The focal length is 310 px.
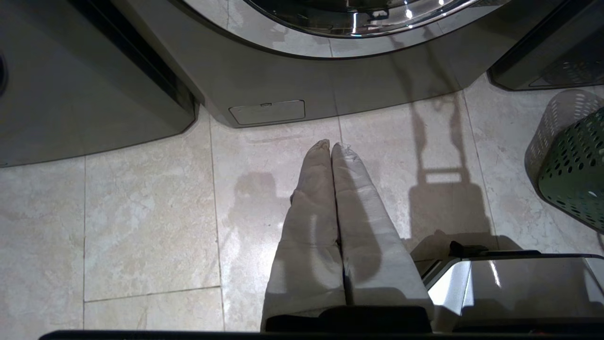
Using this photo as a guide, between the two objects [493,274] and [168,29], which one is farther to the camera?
[493,274]

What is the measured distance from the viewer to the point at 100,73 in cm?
48.5

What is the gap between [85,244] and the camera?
771 mm

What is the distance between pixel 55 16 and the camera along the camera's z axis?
378 mm

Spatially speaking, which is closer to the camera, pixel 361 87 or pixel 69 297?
pixel 361 87

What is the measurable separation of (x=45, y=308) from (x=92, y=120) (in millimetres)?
502

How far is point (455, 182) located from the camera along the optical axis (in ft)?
2.495

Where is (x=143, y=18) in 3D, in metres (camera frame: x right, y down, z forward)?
(-0.195, -0.191, 0.378)

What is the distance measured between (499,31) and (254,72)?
0.428 m

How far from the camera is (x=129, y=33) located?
49.4 centimetres

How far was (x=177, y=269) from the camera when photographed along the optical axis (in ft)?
2.458

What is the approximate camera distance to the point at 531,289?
0.477 m

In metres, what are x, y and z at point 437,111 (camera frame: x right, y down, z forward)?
(0.348, -0.160, 0.794)

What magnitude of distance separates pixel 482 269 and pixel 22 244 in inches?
40.89

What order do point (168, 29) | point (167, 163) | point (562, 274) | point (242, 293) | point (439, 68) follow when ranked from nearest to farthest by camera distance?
1. point (168, 29)
2. point (562, 274)
3. point (439, 68)
4. point (242, 293)
5. point (167, 163)

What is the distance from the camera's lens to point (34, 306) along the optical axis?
0.754 meters

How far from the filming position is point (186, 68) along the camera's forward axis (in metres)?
0.500

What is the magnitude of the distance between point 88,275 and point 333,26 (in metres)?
0.805

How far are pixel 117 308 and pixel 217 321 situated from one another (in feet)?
0.815

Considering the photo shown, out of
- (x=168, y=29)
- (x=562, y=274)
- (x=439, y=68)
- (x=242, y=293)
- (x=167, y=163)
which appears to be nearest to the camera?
(x=168, y=29)

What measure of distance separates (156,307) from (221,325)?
0.539 ft

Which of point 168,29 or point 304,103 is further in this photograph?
point 304,103

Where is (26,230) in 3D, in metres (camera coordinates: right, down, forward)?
(-0.705, 0.145, 0.785)
